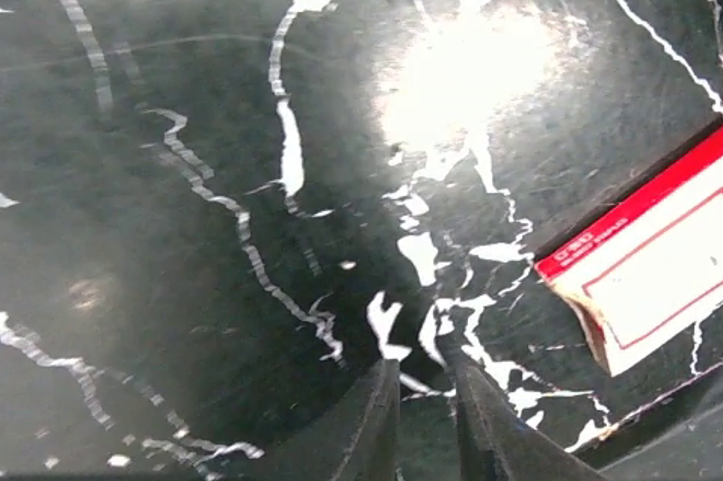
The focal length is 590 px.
side offset from the jaws to the small box near (643, 267) (centimetres; positive means right)	5.4
forward distance from fingertips along the gripper's axis to the small box near (643, 267) (centimetres)	2.0
